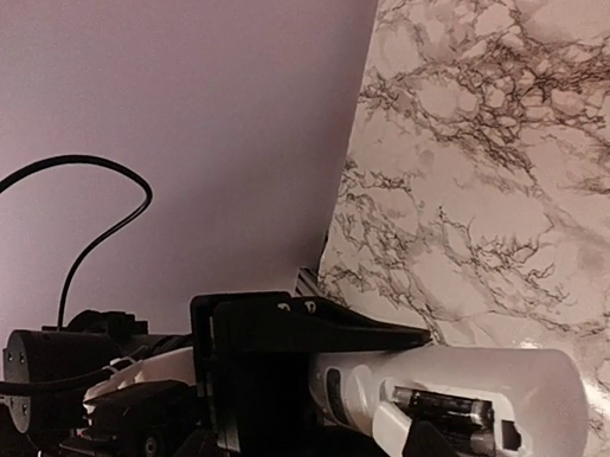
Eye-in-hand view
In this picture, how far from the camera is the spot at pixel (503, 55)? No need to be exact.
The depth is 38 centimeters.

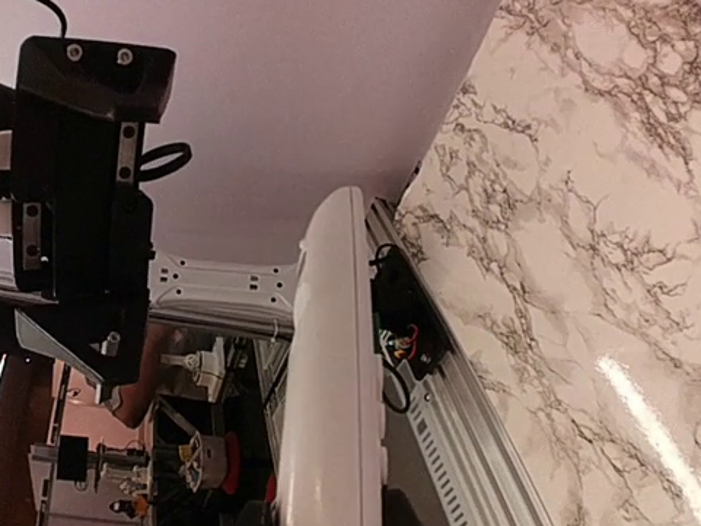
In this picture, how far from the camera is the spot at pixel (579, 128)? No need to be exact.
The depth is 44 centimeters.

